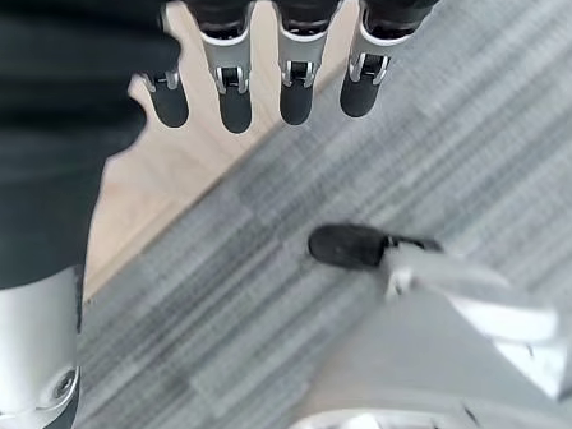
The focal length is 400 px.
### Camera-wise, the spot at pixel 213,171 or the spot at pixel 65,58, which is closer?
the spot at pixel 65,58

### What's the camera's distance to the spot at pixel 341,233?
60.5 cm

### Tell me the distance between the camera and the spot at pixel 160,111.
15.8 cm

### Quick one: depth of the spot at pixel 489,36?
61.8 cm

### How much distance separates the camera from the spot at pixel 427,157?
61.8 cm

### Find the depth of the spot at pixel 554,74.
61.3 cm

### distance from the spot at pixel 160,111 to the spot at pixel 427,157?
52.4 cm

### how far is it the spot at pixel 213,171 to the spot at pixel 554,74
48.2 cm

